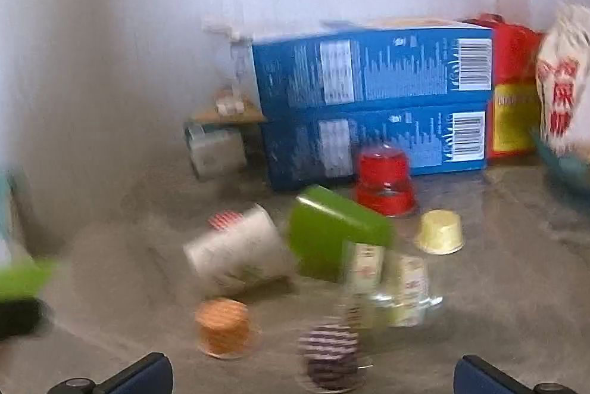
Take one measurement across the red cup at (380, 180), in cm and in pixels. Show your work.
True span: about 6.0 cm
Edges: (356, 180), (411, 180)
Apparent span = 411 - 356 = 55 px
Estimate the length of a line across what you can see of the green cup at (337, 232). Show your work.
True span: about 8.2 cm
Edges: (315, 278), (353, 201)
Apparent span = sqrt((353 - 315)^2 + (278 - 201)^2) = 86 px
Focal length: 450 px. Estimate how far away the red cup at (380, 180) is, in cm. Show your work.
Depth = focal length * true span / apparent span = 450 * 6.0 / 55 = 49.1 cm
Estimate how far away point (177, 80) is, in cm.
71.6
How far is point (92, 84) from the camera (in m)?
0.697
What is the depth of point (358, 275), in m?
0.306
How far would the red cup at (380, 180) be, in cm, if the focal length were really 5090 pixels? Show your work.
Depth = focal length * true span / apparent span = 5090 * 6.0 / 55 = 555.3 cm
